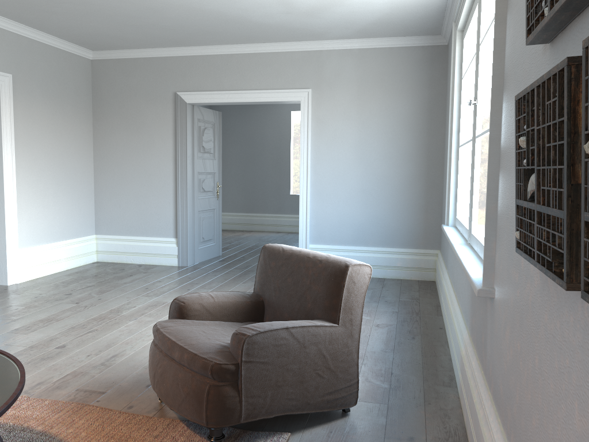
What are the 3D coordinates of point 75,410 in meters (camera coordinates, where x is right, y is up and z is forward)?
(-1.12, -0.98, 2.60)

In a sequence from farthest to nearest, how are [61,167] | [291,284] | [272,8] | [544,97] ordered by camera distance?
[61,167]
[272,8]
[291,284]
[544,97]

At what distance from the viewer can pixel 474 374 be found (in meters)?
2.38

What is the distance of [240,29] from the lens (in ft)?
17.8

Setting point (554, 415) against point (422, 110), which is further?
point (422, 110)

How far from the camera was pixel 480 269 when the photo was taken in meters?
2.45

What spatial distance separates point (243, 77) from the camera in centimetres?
620

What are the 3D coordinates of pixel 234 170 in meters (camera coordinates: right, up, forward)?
(-1.23, 0.99, 10.56)

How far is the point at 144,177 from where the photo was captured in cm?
661

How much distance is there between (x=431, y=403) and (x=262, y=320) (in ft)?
3.37

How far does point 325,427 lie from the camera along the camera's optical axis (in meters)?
2.47

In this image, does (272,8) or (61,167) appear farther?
(61,167)

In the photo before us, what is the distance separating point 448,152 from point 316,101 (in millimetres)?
2058

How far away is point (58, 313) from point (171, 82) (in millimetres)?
3290

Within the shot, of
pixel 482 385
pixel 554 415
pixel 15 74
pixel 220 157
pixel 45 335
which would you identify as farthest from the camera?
pixel 220 157

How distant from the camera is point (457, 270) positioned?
3653mm

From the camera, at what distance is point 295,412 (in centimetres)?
236

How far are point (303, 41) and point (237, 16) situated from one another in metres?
1.14

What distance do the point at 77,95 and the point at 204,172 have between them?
183cm

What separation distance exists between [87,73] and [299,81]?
2797mm

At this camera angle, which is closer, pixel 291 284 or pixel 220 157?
pixel 291 284

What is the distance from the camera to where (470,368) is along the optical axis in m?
2.53

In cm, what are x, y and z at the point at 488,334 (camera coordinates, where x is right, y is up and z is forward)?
(82, -49, 217)
